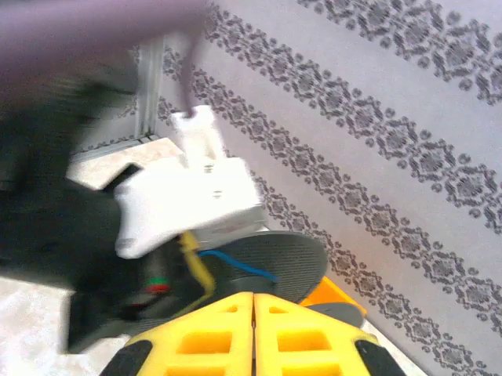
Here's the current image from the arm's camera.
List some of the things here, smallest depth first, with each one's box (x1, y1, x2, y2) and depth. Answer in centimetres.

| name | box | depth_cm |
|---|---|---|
| white plastic device | [115, 106, 266, 258] | 15.8 |
| orange plastic object | [300, 277, 367, 316] | 57.0 |

